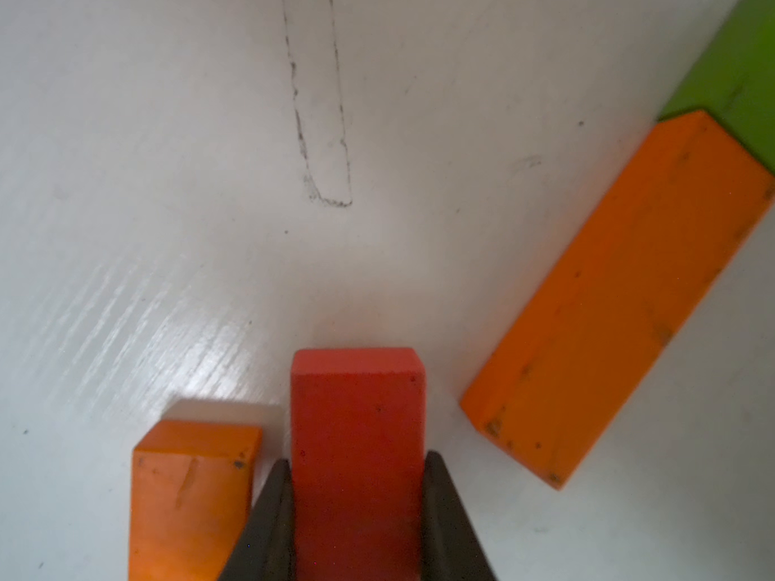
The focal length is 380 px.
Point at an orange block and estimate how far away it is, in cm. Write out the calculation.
Position in the image: (693, 192)
Edge pixels: (503, 449), (732, 139)
Apparent span = sqrt((732 - 503)^2 + (449 - 139)^2) = 385 px
Real span ≈ 8.3 cm
Depth = focal length * real span / apparent span = 380 * 8.3 / 385 = 8.2 cm
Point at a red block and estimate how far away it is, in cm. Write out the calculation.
Position in the image: (359, 389)
Edge pixels: (292, 479), (421, 479)
Apparent span = 421 - 292 = 129 px
Real span ≈ 2.8 cm
Depth = focal length * real span / apparent span = 380 * 2.8 / 129 = 8.2 cm
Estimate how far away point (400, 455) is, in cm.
8.1
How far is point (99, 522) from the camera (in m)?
0.10
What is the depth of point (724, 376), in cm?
10.8
